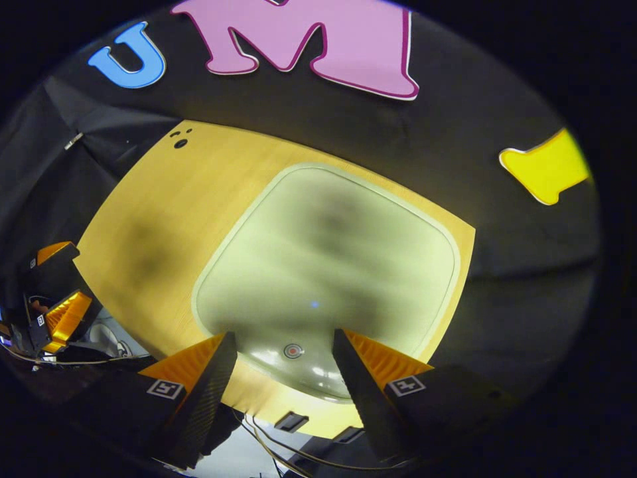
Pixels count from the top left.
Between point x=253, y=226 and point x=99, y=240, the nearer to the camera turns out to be point x=253, y=226.
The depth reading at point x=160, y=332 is 36 centimetres.
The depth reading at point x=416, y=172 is 41 centimetres.
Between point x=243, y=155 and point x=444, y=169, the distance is 53 centimetres.
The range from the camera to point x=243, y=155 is 56 centimetres.
